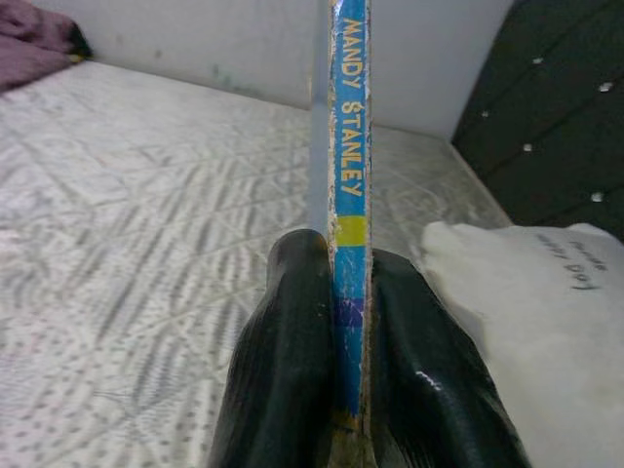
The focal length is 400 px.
Prompt: For this image, determine the depth of the point at 598,227.
Response: Estimated at 29.5 inches.

Prompt: For this image, determine the depth of the point at 95,328.
Response: Estimated at 19.2 inches.

Prompt: For this image, determine the depth of the point at 42,249.
Response: Estimated at 22.6 inches.

Prompt: For this image, determine the depth of the point at 52,143.
Response: Estimated at 32.0 inches.

